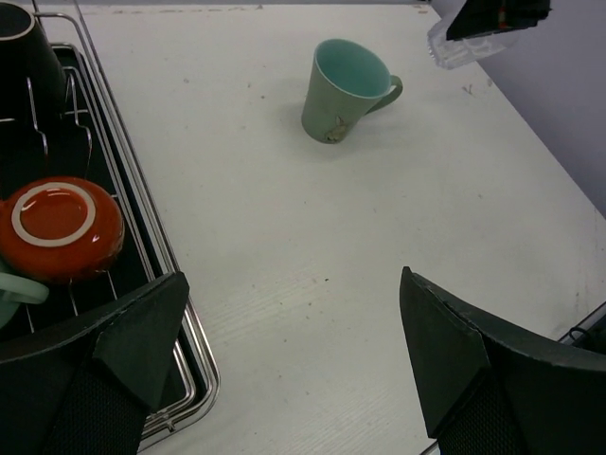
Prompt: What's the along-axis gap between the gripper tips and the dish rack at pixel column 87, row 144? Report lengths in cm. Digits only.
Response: 22.4

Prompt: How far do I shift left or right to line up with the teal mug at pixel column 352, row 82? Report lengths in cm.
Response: right 7.3

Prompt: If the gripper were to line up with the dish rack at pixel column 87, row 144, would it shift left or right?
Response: left

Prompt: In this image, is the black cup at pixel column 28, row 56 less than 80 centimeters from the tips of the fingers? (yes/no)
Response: Yes

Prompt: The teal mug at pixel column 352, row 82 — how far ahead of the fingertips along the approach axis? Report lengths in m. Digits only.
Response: 0.423

